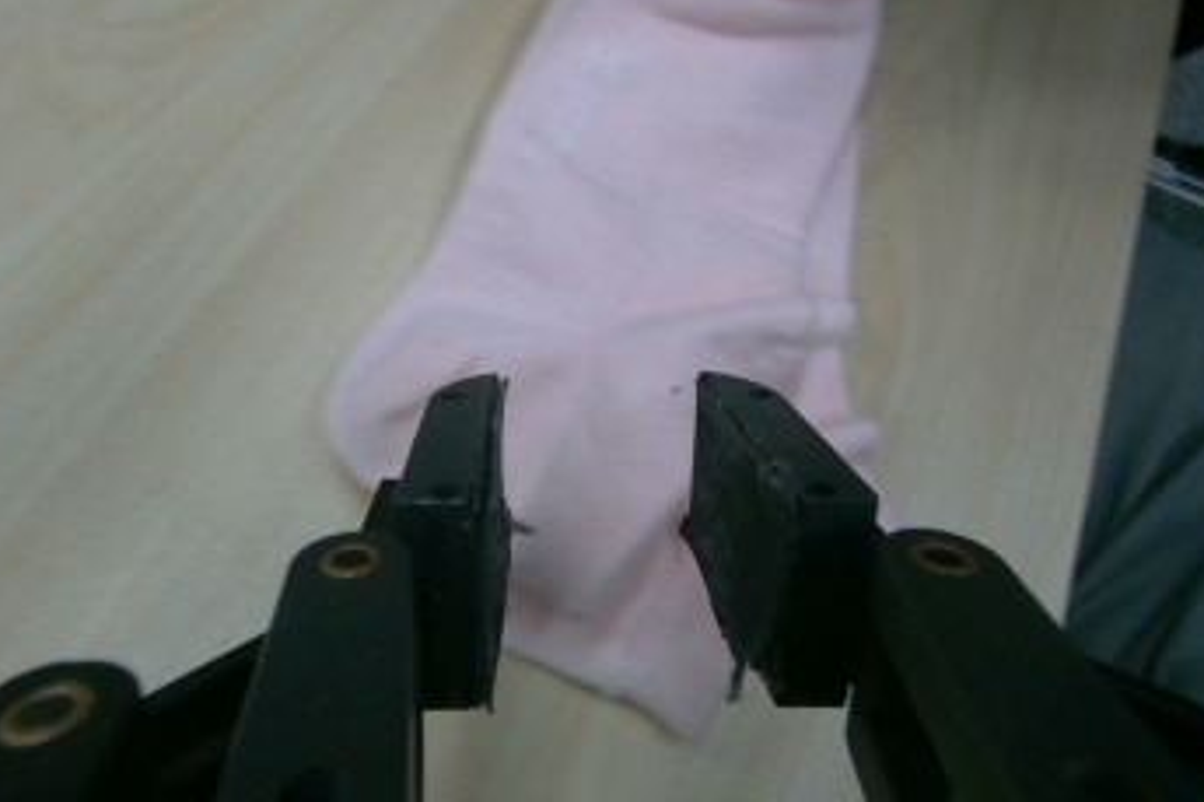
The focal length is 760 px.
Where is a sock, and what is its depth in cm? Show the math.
Pixel: (670, 222)
Edges: (469, 180), (850, 396)
Size in the image = √((850 - 469)² + (396 - 180)²) = 438 px
Actual size ≈ 10.6 cm
Depth = focal length × actual size / size in the image = 760 × 10.6 / 438 = 18.4 cm
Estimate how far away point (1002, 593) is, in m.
0.065
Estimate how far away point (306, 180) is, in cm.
18.4
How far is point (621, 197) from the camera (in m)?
0.193
